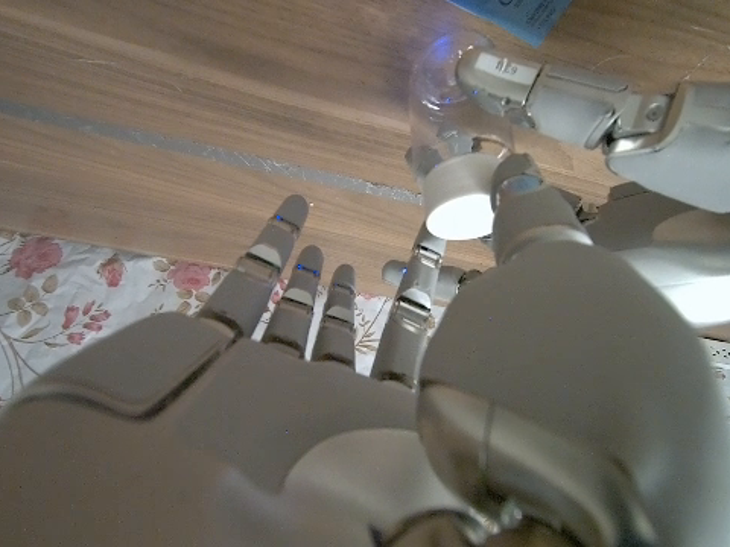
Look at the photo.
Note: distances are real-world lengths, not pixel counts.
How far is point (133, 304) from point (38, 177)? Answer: 7.6 in
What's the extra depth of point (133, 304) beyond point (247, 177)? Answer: 6.3 in
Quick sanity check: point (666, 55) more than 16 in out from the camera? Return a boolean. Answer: false
